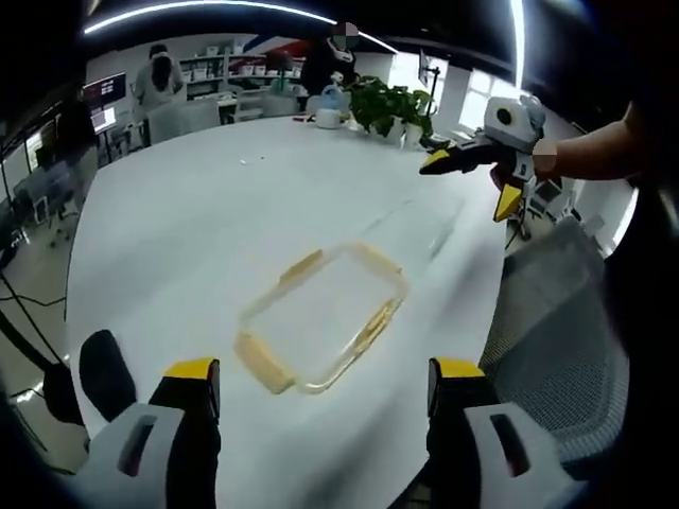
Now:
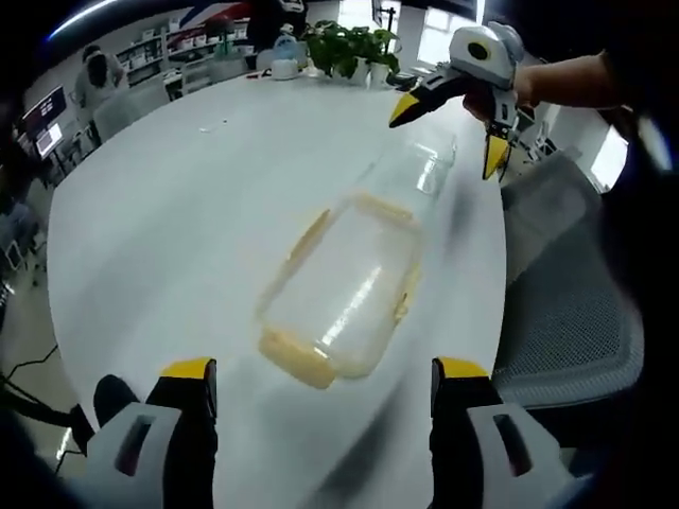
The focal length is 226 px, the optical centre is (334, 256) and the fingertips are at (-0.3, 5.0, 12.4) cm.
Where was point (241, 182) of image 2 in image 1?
[262, 214]
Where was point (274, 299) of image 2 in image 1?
[259, 312]
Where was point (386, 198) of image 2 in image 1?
[381, 252]
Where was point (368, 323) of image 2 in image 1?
[333, 351]
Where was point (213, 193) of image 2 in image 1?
[236, 217]
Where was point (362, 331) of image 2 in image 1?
[325, 356]
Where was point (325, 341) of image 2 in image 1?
[291, 357]
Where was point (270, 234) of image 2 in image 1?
[271, 261]
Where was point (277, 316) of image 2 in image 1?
[257, 328]
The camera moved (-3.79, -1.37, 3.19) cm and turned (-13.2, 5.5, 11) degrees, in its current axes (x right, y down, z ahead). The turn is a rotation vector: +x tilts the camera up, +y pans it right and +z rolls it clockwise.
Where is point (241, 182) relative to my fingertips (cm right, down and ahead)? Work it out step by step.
In image 1: (262, 214)
Lens distortion: too large to triangulate
Depth ≈ 27.2 cm
Right of the camera ≈ -12.4 cm
Down from the camera ≈ -9.8 cm
From the fingertips = (right, down, depth) − fingertips = (-12.4, -9.8, 27.2) − (-0.3, 5.0, 12.4) = (-12.1, -14.8, 14.8) cm
Would the fingertips close on that exact spot? no
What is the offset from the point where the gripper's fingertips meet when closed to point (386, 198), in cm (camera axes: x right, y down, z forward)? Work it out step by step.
In image 1: (381, 252)
Lens distortion: small
Corrected for the turn = (381, 252) rotated by (13.2, -5.5, -11) degrees = (353, 192)
Shift in x = 353 − 386 = -33 px
Pixels from centre = 353 − 334 = 19 px
Depth = (focal length × move right − pixels from centre × move ahead) ÷ shift = (226 × (-3.79) − 19 × 3.19) ÷ (-33) = (-856.54 − 60.61) ÷ (-33) = -917.15 ÷ (-33) = 27.8 cm
Right of the camera ≈ 6.8 cm
Down from the camera ≈ -7.4 cm
From the fingertips = (right, down, depth) − fingertips = (6.8, -7.4, 27.8) − (-0.3, 5.0, 12.4) = (7.1, -12.4, 15.4) cm
Would the fingertips close on that exact spot? no
